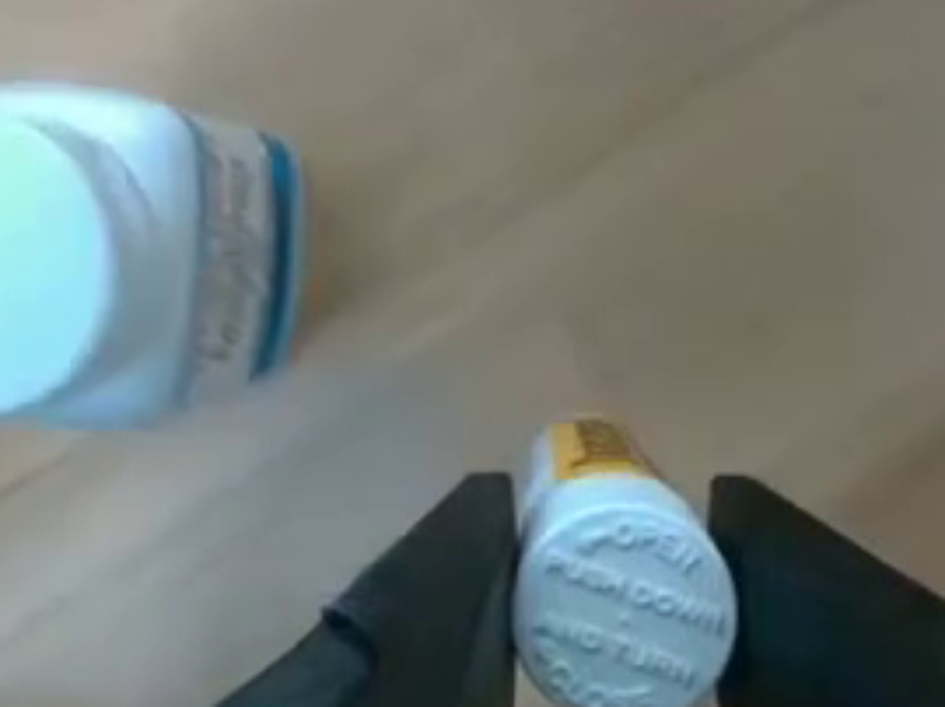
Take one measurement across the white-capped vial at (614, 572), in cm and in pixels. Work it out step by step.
Real size ≈ 1.6 cm
Edge pixels: (519, 572), (729, 572)
Size in pixels = 729 - 519 = 210 px
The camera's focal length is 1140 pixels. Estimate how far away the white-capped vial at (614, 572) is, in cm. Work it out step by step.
Depth = focal length * real size / size in pixels = 1140 * 1.6 / 210 = 8.7 cm
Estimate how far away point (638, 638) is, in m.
0.089
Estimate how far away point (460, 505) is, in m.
0.097
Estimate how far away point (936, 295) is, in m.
0.214
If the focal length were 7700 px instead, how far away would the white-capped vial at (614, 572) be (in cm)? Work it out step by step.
Depth = focal length * real size / size in pixels = 7700 * 1.6 / 210 = 58.7 cm
